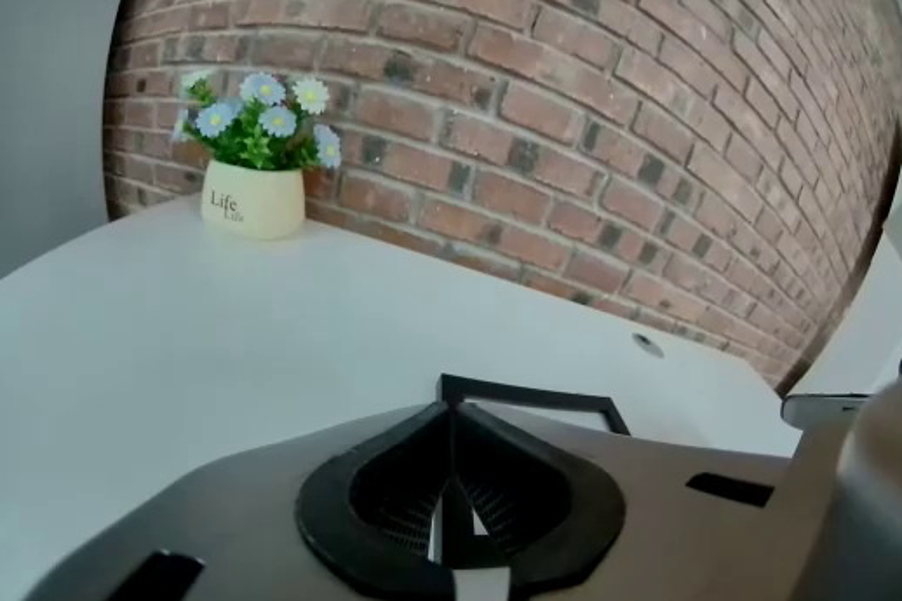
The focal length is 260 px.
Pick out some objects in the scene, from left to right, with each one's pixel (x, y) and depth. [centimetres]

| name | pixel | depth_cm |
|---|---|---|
| potted flower plant | [260, 141] | 20.0 |
| black rectangular frame | [451, 391] | 16.2 |

